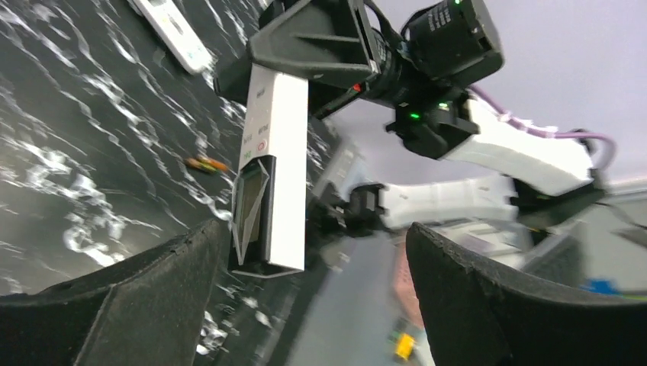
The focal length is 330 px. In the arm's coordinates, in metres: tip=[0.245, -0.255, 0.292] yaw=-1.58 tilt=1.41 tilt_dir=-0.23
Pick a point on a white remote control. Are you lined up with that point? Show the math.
White remote control: pixel (162, 20)
Going straight down, the gripper lands at: (300, 228)
Offset right in the image ≈ 0.010 m (as if seen from straight overhead; perspective puts the point's pixel left of the landing spot)
Offset up in the image ≈ 0.324 m
Image right, in the arm's axes = (cos(yaw), sin(yaw)) = (cos(-1.58), sin(-1.58)) = (-0.009, -1.000)
Image up, in the arm's axes = (-sin(yaw), cos(yaw)) = (1.000, -0.009)
Move = offset right × image right + offset up × image up = 0.010 × (-0.009, -1.000) + 0.324 × (1.000, -0.009) = (0.324, -0.013) m
New position = tip + move = (0.245, -0.255) + (0.324, -0.013) = (0.569, -0.268) m
Distance to move = √(0.324² + (-0.013)²) = 0.324 m
Lined up (within 0.02 m)? 0.324 ≥ 0.02, so no
